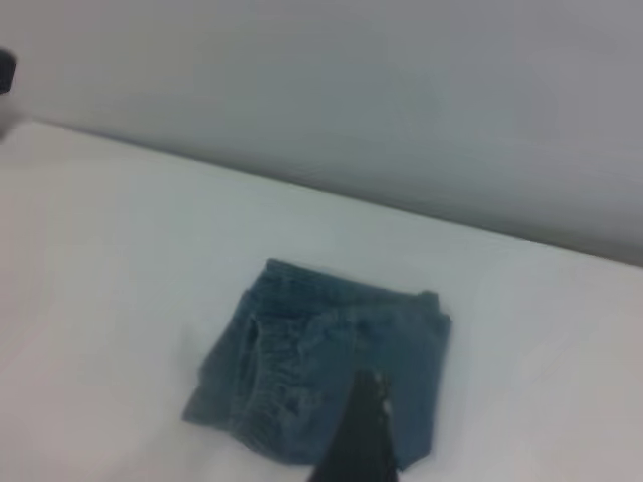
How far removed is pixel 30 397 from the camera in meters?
0.775

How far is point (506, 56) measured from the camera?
2.015 feet

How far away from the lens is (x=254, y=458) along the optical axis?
67.0cm

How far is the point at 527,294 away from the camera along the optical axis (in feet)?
2.318

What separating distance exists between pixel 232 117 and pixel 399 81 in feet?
0.884

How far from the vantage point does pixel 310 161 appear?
0.882 m

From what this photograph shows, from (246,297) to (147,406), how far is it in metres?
0.175

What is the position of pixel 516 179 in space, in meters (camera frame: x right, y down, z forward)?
(0.250, -0.084, 0.764)

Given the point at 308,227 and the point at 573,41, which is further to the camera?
the point at 308,227

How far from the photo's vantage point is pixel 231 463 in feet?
2.212

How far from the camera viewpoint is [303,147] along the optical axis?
859 mm

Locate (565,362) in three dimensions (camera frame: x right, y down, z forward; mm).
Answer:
(264, 123, 653)

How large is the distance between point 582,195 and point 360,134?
0.927ft

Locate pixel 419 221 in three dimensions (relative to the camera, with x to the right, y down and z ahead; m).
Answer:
(0.135, -0.032, 0.797)

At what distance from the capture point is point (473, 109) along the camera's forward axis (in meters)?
0.692

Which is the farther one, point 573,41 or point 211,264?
point 211,264

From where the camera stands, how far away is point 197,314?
30.79 inches

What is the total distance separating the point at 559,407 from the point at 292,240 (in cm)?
37.7

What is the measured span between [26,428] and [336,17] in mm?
606

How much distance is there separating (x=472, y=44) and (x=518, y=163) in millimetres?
183
